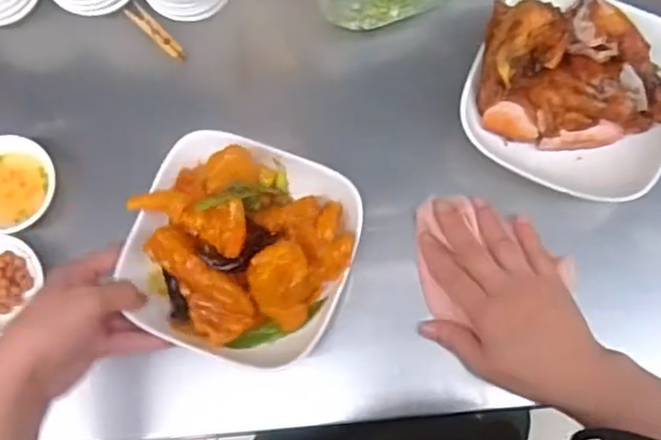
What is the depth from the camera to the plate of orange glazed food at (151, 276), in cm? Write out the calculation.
Edge pixels: (138, 214), (344, 290)
True size across the view ≈ 15.0 cm
Apparent size = sqrt((344 - 138)^2 + (290 - 214)^2) = 220 px
Focal length ≈ 670 px
Distance from the camera = focal length * true size / apparent size = 670 * 15.0 / 220 = 45.7 cm
